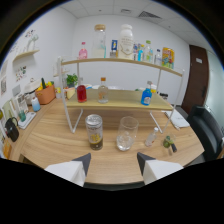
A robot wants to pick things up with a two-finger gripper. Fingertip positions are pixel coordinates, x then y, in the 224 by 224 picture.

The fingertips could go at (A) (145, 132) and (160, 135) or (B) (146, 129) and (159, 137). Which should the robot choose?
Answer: A

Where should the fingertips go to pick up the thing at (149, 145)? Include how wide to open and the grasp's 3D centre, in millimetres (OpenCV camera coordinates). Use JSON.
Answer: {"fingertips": [[147, 134], [158, 134]], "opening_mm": 54, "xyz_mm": [170, 89, 326]}

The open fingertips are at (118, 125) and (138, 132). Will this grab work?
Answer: Yes

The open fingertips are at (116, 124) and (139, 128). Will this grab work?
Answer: Yes

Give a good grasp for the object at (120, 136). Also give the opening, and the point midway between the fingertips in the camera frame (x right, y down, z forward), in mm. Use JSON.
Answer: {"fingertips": [[116, 126], [139, 131]], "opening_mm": 84, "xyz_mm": [56, 58, 296]}

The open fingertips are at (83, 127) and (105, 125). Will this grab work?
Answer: Yes

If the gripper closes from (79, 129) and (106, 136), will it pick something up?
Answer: No

